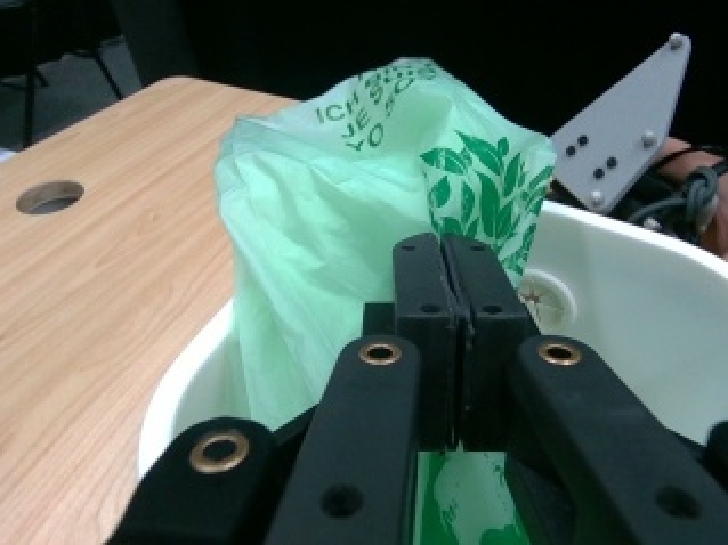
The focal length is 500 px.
Is it the case that the bag @ (338, 213) is closer to the camera than the point at (201, 247)? Reply YES or NO. Answer: YES.
i need the depth for the point at (17, 521)
I need it in cm. Reply in plain English. Answer: Roughly 23.6 cm from the viewpoint.
Tell me whether the point at (569, 156) is closer to the camera than the point at (409, 265). Reply YES or NO. Answer: NO.
